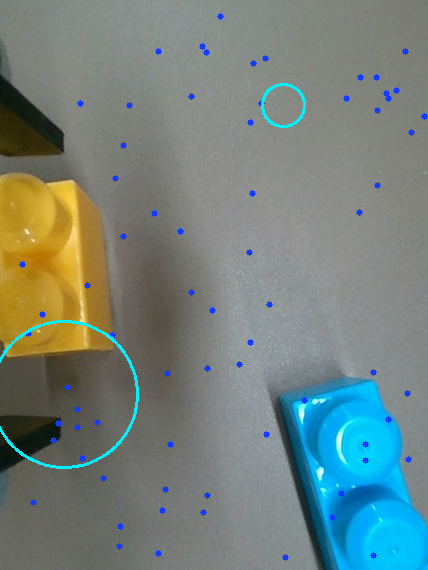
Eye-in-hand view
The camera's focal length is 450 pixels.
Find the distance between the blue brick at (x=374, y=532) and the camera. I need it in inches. 5.1
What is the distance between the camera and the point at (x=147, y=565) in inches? 7.1
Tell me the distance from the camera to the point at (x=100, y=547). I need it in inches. 7.2
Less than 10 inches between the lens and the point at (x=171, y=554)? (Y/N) Y
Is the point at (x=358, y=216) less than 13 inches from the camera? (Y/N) Y
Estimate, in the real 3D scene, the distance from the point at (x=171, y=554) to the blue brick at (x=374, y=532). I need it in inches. 3.7
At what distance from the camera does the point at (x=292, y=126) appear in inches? 8.1
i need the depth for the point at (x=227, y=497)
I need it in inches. 7.3
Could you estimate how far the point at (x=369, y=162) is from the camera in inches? 8.0
